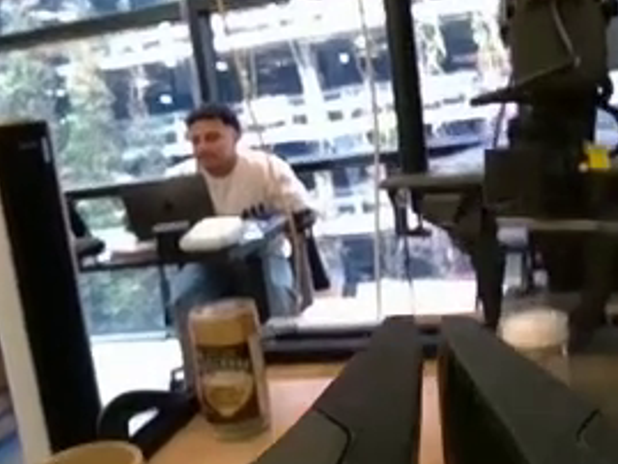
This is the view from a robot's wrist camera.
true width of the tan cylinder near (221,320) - 6 cm
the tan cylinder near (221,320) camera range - 63 cm
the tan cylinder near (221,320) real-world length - 12 cm
